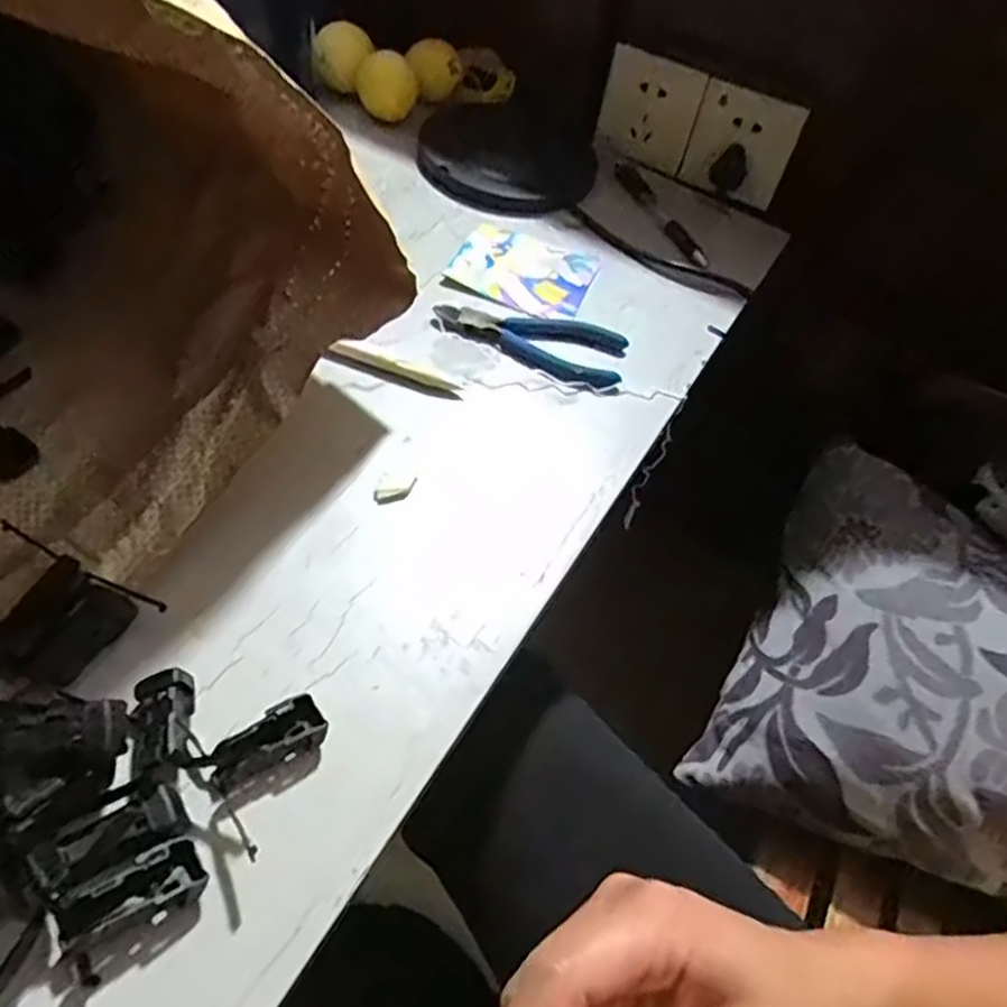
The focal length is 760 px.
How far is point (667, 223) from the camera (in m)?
0.616
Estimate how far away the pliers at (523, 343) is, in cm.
49.3
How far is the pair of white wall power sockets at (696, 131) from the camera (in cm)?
66.0
